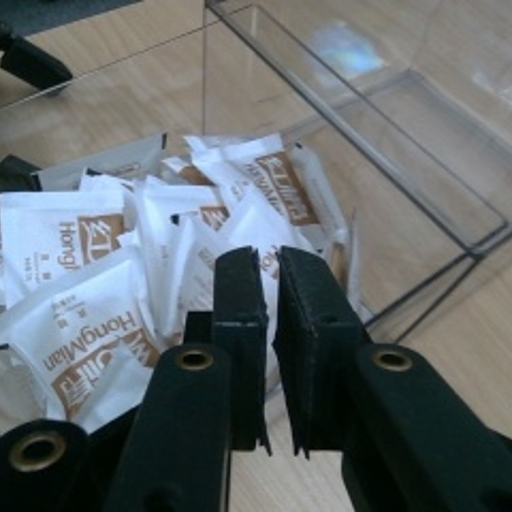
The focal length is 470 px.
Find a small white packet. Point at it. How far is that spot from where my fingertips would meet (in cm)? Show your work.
Where the fingertips would meet: pixel (264, 282), depth ≈ 11.2 cm
Small white packet: pixel (62, 227), depth ≈ 18.8 cm
Forward = object depth - fingertip depth = 18.8 - 11.2 = 7.6 cm
Right of the fingertips ≈ -7.6 cm
Down from the fingertips ≈ -1.8 cm
Straight-line distance = √(forward² + right² + down²) = √(7.6² + (-7.6)² + (-1.8)²) = 10.9 cm
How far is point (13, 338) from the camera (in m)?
0.146
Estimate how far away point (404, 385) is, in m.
0.064
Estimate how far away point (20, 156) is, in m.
0.203
